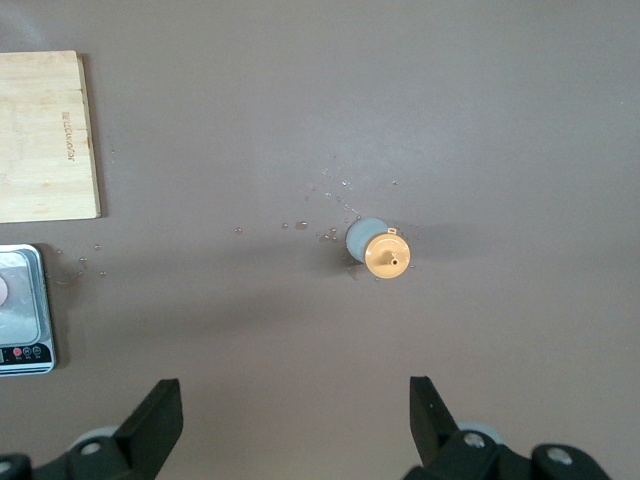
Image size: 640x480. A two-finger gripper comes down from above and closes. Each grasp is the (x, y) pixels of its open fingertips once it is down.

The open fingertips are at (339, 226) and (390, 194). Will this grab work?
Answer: No

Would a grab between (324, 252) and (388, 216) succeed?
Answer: No

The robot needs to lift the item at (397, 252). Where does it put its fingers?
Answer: [[363, 275], [404, 229]]

